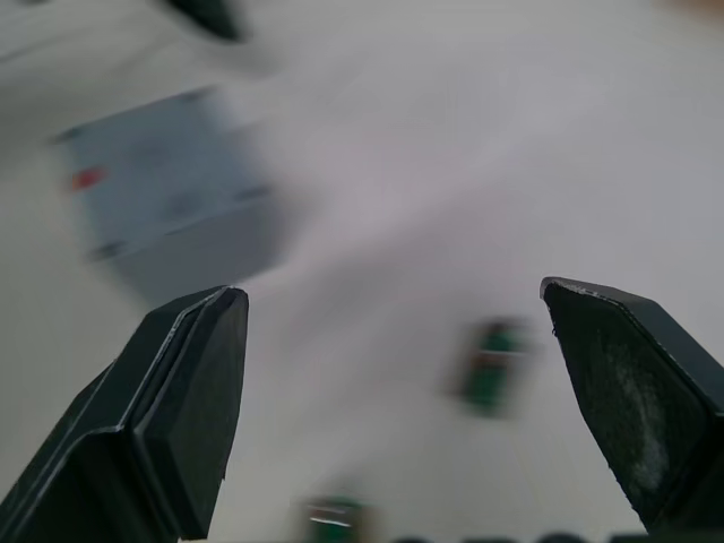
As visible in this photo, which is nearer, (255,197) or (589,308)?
(589,308)

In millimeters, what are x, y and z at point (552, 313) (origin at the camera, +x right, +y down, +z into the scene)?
(43, 10, 99)

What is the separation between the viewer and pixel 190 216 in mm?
174

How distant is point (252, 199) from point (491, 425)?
13.5 cm

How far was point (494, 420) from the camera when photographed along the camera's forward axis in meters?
0.18

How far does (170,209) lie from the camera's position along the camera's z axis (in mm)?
175

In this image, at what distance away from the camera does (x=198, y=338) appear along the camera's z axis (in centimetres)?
7.0

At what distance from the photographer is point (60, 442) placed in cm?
5.5

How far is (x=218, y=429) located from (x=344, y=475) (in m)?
0.12

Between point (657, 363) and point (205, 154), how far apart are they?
0.18 metres

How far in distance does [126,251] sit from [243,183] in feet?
0.17

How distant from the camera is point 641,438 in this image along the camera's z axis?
0.07 metres

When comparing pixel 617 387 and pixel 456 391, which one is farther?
pixel 456 391

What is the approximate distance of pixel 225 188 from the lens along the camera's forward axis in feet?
0.59

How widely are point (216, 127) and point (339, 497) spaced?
16.3 centimetres

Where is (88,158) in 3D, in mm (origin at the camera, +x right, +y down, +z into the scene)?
(-115, -46, 185)

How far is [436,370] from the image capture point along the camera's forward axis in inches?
7.85

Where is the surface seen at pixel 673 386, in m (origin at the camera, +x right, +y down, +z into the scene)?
(0.044, 0.017, 0.062)

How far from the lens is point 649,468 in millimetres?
67

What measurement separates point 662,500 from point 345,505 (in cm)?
13.1

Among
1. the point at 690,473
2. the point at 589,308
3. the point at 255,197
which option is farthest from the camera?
the point at 255,197

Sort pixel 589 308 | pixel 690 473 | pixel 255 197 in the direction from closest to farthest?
pixel 690 473 < pixel 589 308 < pixel 255 197
